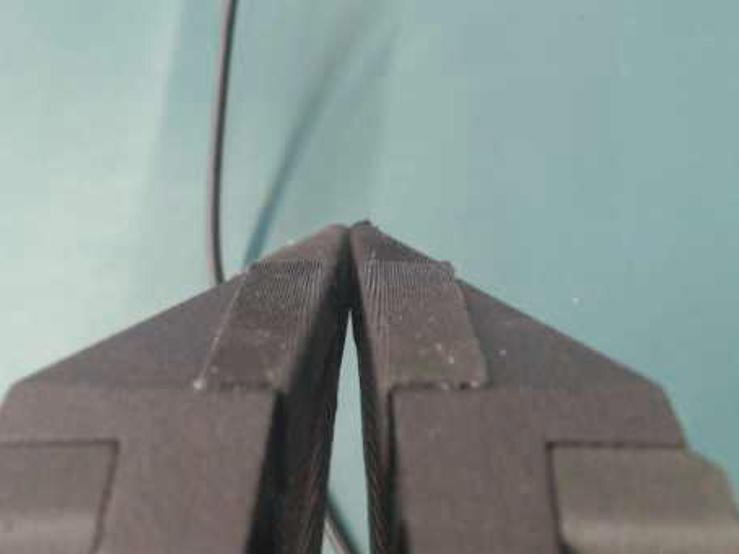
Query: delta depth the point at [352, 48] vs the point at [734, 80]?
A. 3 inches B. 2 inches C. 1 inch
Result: B.
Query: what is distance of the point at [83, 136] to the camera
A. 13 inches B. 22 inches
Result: A.
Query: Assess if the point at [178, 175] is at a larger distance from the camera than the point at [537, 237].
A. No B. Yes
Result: B.
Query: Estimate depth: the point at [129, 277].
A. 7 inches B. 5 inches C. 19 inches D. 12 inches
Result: D.
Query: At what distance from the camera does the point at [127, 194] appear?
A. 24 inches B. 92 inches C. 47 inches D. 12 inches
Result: D.
